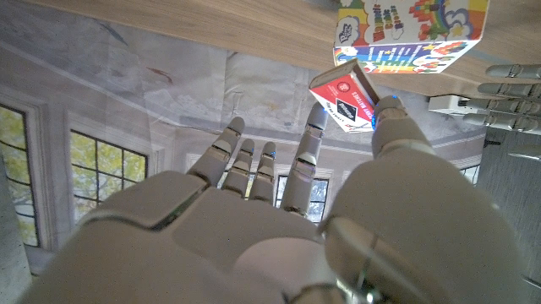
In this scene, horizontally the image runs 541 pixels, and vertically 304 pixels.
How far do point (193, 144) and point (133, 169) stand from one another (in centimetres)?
15.3

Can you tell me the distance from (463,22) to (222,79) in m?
0.454

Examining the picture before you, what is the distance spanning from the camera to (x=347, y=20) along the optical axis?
0.207 metres

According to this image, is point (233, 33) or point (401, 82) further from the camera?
point (401, 82)

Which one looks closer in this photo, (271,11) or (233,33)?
(271,11)

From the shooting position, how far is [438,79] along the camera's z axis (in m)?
0.523

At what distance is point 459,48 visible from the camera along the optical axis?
18.5cm

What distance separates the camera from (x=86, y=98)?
0.426 meters

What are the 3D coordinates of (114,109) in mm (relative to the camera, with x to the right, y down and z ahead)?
(-373, -107, 440)

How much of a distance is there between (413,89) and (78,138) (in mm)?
970

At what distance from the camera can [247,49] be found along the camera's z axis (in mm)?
469

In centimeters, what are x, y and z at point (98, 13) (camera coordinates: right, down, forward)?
(-36.5, -27.9, 39.1)

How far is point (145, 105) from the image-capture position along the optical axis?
1.481ft

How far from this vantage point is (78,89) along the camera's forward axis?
1.380 feet

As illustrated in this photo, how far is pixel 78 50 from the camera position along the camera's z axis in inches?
16.21

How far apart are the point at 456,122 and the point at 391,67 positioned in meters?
0.771

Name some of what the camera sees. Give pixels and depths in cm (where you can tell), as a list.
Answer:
- colourful printed box [415, 34]: 18.5 cm
- matchbox [346, 95]

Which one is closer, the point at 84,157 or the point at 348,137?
the point at 84,157
